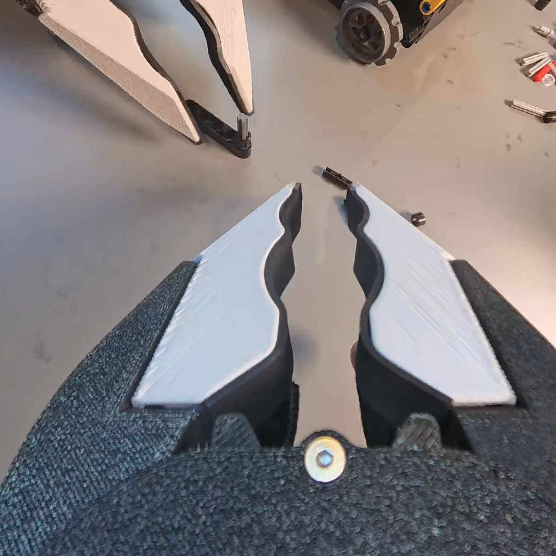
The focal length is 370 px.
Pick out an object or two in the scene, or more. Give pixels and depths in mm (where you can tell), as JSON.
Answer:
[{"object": "short black bush", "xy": [418, 218]}, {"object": "grey tabletop", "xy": [36, 211], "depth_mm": 169}, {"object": "small black plastic connector pin", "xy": [336, 176], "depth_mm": 179}]

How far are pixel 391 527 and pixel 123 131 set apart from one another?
186 millimetres

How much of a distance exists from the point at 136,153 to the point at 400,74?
15.5 cm

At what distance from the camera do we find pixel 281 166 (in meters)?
0.182

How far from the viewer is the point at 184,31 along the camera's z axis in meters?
0.189

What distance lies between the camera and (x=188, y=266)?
3.86 inches

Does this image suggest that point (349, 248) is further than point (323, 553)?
Yes

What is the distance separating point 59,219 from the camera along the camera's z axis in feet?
0.557

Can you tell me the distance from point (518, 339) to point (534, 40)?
26.3 centimetres

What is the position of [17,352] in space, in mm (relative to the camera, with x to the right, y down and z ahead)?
(-97, 26, 161)

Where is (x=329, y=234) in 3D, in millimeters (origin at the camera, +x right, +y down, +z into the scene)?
(26, -23, 178)

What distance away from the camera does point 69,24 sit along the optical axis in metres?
0.120

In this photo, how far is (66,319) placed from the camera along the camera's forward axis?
0.164 m

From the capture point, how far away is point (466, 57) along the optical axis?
204 millimetres

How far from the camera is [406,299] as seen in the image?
0.081 m

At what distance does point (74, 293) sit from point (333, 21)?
0.200 m
